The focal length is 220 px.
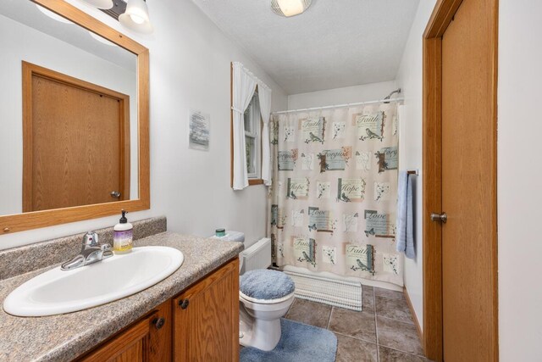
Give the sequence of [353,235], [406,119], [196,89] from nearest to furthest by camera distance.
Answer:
[196,89], [406,119], [353,235]

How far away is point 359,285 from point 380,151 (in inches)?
55.3

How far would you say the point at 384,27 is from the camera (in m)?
1.81

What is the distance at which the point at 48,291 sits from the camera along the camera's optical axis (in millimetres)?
687

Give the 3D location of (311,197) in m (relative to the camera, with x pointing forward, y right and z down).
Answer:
(2.54, 0.46, 0.19)

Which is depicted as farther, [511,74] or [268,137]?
[268,137]

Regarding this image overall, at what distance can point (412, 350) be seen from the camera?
1463 millimetres

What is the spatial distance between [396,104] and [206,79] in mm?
1808

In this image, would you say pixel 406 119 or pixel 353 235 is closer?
pixel 406 119

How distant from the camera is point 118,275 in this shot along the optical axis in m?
0.89

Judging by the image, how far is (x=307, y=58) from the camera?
2.29 metres

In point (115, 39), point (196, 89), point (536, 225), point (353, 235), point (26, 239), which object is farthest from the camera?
point (353, 235)

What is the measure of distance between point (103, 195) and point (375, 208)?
2.24m

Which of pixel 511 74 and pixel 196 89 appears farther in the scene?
pixel 196 89

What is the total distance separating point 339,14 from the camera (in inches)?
65.7

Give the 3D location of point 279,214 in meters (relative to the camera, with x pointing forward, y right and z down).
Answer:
(2.67, 0.11, 0.40)

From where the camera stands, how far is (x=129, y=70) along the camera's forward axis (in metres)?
1.15

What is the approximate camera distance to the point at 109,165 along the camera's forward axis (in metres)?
1.09

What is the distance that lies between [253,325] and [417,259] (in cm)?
127

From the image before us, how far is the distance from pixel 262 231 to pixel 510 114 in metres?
2.27

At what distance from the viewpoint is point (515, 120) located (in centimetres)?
62

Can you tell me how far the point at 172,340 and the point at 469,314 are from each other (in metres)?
1.25

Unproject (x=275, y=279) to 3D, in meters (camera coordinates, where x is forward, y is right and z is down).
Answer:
(1.52, 0.03, 0.68)
